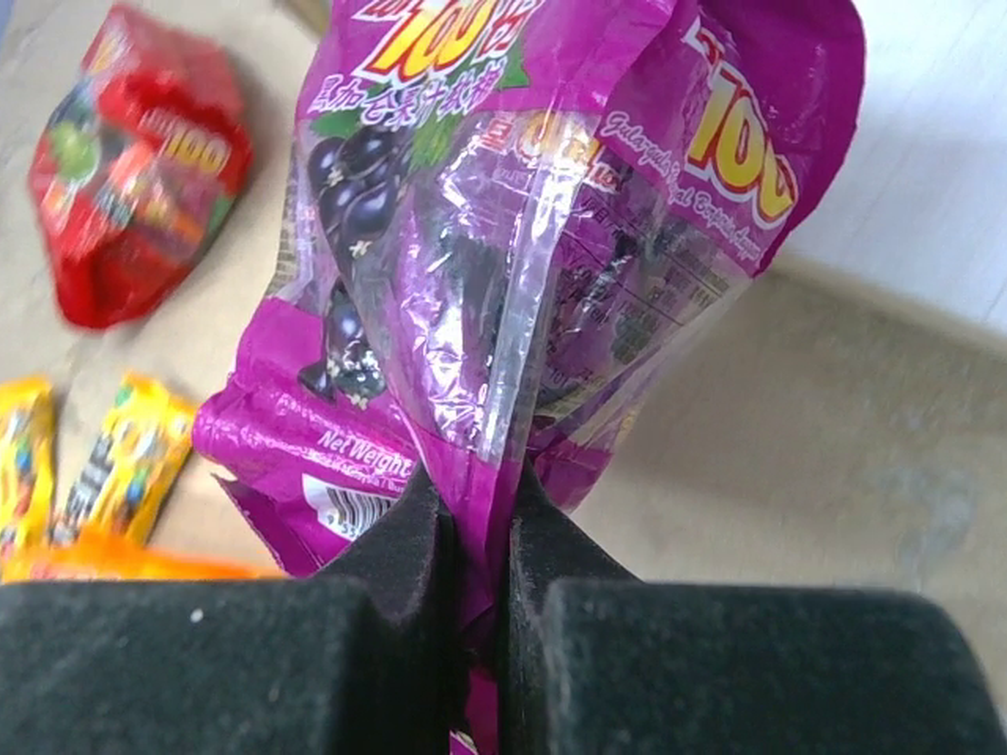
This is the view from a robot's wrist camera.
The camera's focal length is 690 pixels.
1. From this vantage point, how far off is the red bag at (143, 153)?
36.7 cm
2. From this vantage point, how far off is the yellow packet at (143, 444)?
36.3 cm
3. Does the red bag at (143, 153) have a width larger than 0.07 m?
yep
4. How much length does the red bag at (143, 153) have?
18.1 cm
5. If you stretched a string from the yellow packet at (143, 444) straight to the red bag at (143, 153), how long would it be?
15.7 cm
